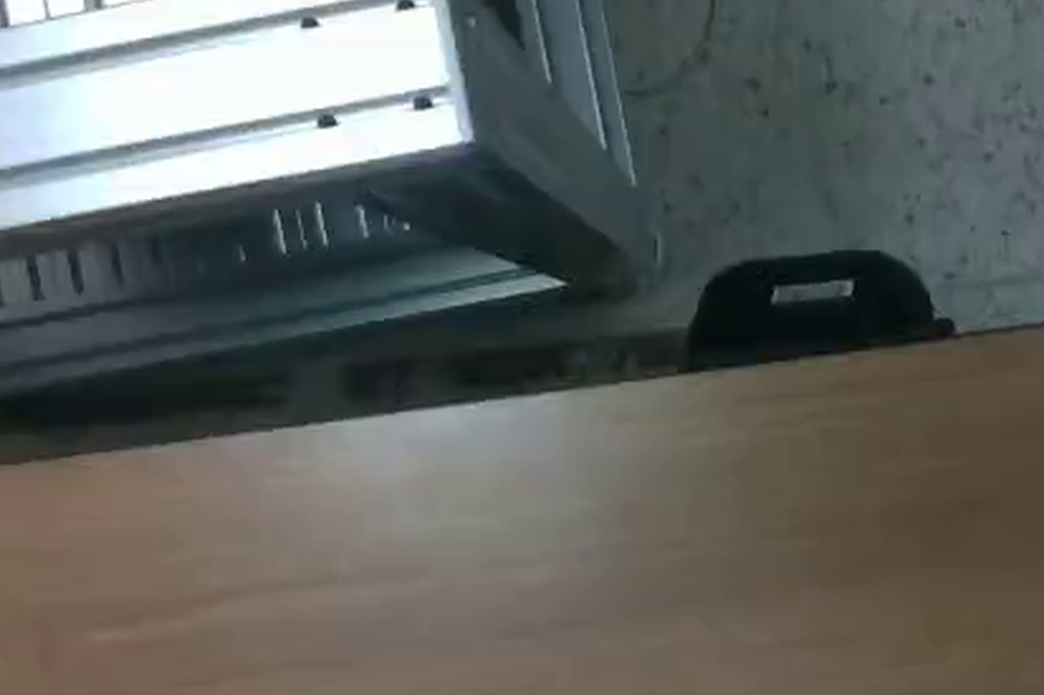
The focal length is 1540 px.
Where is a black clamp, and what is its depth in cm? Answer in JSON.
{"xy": [807, 304], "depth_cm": 84.1}
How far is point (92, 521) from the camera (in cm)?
53.4
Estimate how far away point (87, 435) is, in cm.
123.3
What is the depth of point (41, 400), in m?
1.23
